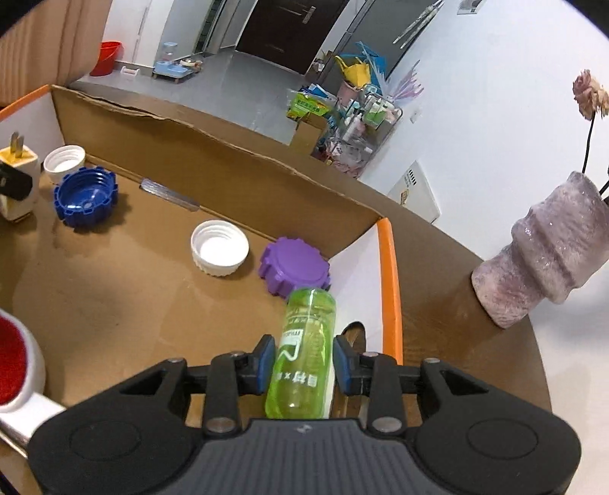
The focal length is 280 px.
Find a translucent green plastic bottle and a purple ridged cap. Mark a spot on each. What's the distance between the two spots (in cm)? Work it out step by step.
Translucent green plastic bottle: pixel (304, 354), depth ~ 15.2 cm
Purple ridged cap: pixel (295, 270), depth ~ 20.5 cm
Offset across the image ~ 4.7 cm
Depth offset = 20.5 - 15.2 = 5.3 cm
Distance = sqrt(offset across the image**2 + depth offset**2) = sqrt(4.7**2 + 5.3**2) = 7.1 cm
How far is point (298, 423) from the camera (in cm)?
6.1
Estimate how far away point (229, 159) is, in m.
0.19
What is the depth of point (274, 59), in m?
3.40
